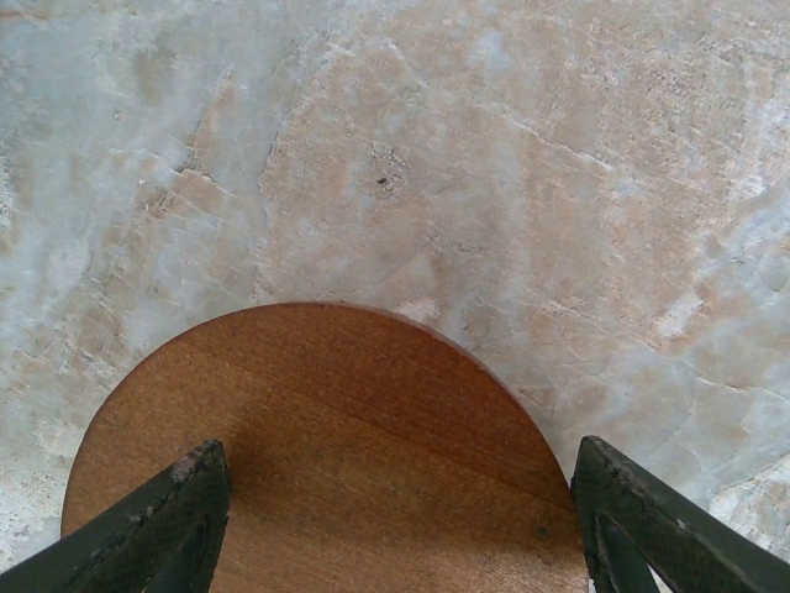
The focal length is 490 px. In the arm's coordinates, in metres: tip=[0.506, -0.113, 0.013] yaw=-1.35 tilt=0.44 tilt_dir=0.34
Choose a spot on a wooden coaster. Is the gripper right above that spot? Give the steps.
Wooden coaster: at (333, 420)
Where the gripper would land: (400, 465)
Offset right in the picture ≈ -0.012 m
Offset up in the picture ≈ 0.009 m
Picture right, in the arm's axes = (cos(yaw), sin(yaw)) = (cos(-1.35), sin(-1.35)) = (0.219, -0.976)
Picture up, in the arm's axes = (-sin(yaw), cos(yaw)) = (0.976, 0.219)
Move = offset right × picture right + offset up × picture up = -0.012 × (0.219, -0.976) + 0.009 × (0.976, 0.219) = (0.006, 0.014) m
Target = tip + move = (0.506, -0.113) + (0.006, 0.014) = (0.512, -0.099) m
Distance to move = √(0.006² + 0.014²) = 0.015 m
Lined up (within 0.02 m)? 0.015 < 0.02, so yes
